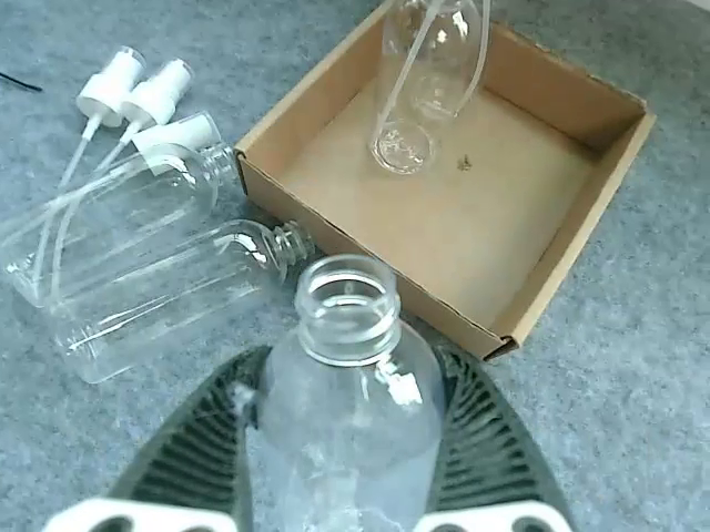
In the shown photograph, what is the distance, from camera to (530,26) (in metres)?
0.332

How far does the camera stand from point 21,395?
0.709 feet

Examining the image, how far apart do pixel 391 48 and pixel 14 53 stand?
0.745 ft

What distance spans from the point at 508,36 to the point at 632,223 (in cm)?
12.3

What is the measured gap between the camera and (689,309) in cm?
25.9

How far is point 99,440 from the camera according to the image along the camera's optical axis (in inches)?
8.35

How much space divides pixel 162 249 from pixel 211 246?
2.3 centimetres

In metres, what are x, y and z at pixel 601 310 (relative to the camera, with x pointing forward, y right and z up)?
(0.255, 0.119, -0.022)

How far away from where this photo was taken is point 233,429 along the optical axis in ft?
0.317

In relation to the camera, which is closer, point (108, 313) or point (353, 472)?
point (353, 472)

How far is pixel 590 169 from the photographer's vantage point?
28.6 cm

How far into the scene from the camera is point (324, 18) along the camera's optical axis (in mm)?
319

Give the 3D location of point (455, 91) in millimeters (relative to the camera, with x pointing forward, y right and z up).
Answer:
(298, 52, 104)

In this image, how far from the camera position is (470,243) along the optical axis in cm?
26.2

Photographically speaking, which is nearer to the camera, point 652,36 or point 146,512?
point 146,512

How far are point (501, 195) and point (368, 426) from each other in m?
0.202

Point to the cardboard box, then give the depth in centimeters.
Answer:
[449, 227], 26.5 centimeters

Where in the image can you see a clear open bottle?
[350, 378]

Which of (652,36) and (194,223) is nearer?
(194,223)
